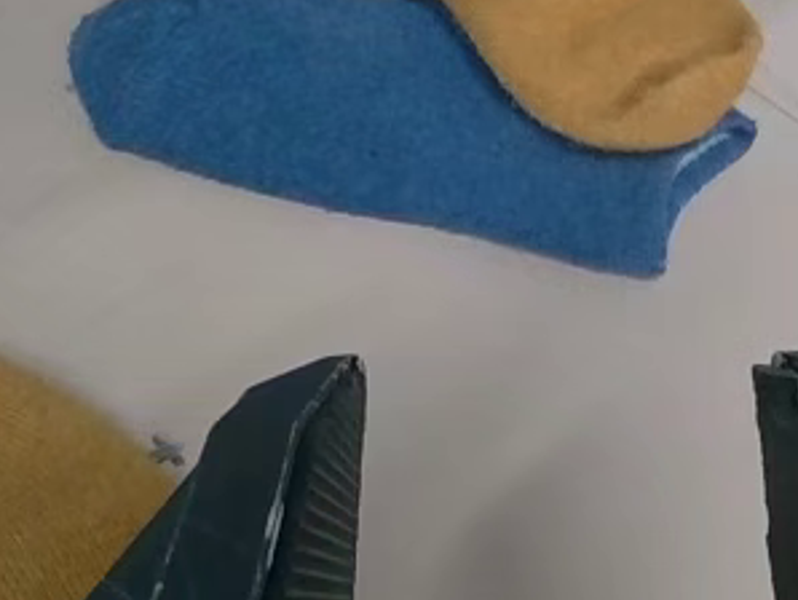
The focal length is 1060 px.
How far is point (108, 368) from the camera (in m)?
0.199
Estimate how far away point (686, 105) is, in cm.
26.6
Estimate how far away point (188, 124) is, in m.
0.240
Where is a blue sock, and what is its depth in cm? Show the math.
Location: (330, 97)
Endpoints: (75, 35), (710, 178)
Apparent size = sqrt((710 - 75)^2 + (178 - 35)^2) = 651 px
Real size: about 16.1 cm
Distance = focal length * real size / apparent size = 1060 * 16.1 / 651 = 26.2 cm
